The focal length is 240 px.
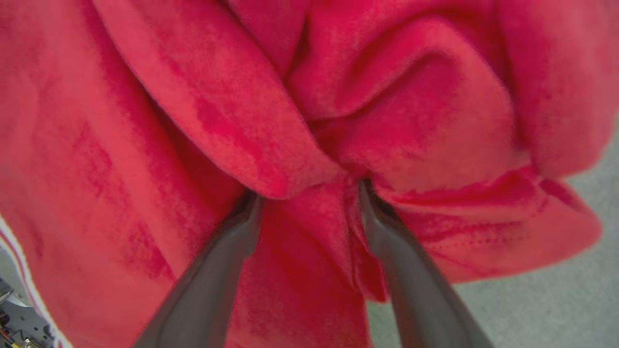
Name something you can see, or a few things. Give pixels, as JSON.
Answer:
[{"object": "garment", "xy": [411, 120]}]

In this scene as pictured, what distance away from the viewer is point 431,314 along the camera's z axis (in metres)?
0.057

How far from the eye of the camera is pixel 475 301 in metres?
0.110

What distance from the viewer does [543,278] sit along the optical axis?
0.365 feet
